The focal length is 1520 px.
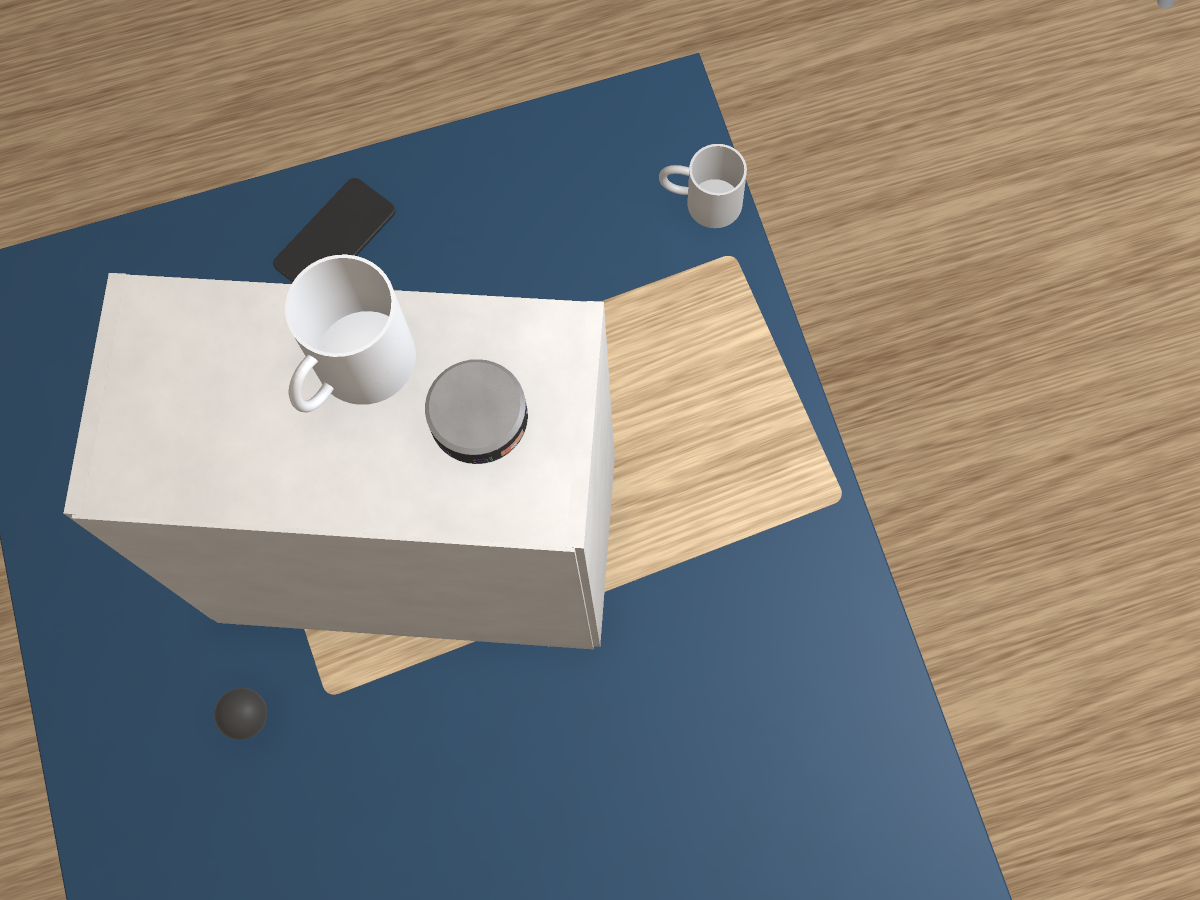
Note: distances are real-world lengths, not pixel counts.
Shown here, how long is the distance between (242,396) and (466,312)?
20.8cm

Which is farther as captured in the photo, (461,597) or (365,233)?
(365,233)

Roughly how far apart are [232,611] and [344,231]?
501 millimetres

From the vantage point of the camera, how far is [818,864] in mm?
1633

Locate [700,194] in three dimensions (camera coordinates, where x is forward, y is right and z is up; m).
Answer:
(1.794, 0.119, 0.302)

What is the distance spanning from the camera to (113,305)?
135.0 centimetres

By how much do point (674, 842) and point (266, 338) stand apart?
2.340 ft

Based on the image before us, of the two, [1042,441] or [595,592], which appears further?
[1042,441]

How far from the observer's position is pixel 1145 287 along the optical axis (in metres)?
2.511

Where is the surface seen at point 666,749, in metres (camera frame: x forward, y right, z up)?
(1.675, 0.073, -0.330)

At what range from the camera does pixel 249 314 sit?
1.344m

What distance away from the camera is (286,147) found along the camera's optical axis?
2.638 metres

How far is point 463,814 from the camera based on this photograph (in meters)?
1.661

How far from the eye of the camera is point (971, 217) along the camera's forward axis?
2.558 m

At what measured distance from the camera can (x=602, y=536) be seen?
1.594m

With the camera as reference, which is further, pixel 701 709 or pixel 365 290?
pixel 701 709

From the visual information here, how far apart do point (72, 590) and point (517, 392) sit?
0.747 meters
